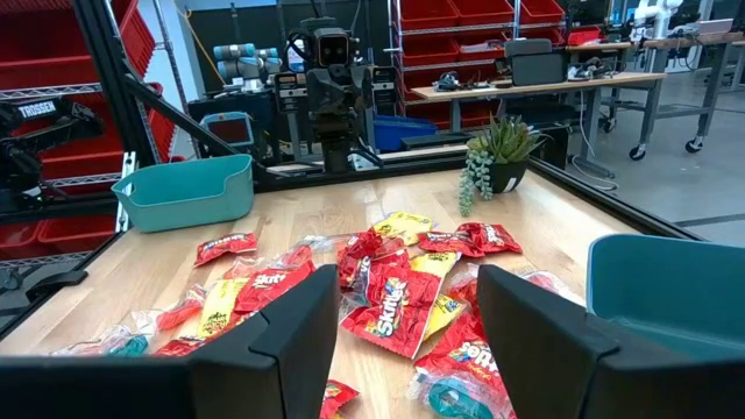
tool-frame move to the yellow packet at 224,292	Left: 16.7 centimeters, down: 15.8 centimeters and forward: 23.9 centimeters.
the red candy packet at 239,242 forward offset from fingertips along the gripper's pointing direction	36.9 centimeters.
the red candy packet at 239,242 left/right from fingers	Left: 19.6 centimeters.
